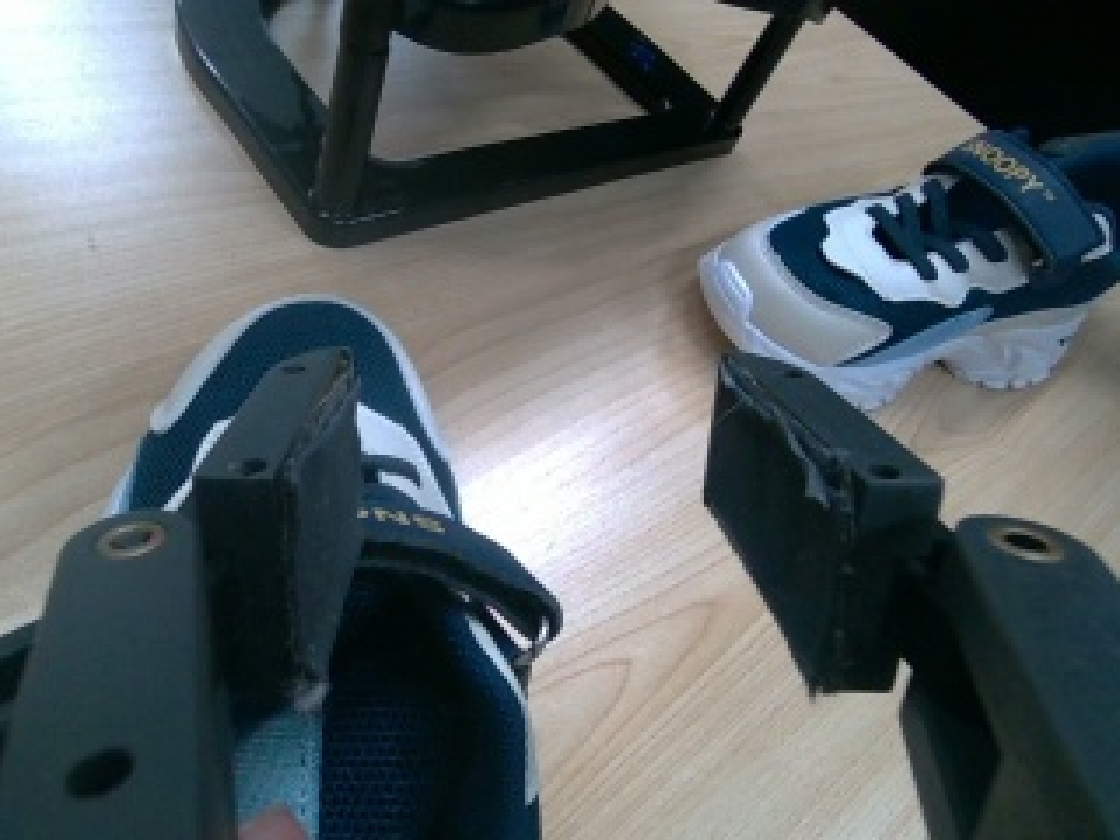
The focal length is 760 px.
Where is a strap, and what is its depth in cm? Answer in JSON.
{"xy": [995, 159], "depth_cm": 31.0}
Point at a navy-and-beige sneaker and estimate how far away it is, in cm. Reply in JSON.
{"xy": [953, 271], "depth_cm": 29.6}
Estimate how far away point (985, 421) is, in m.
0.351
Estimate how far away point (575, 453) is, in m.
0.266
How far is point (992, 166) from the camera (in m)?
0.309
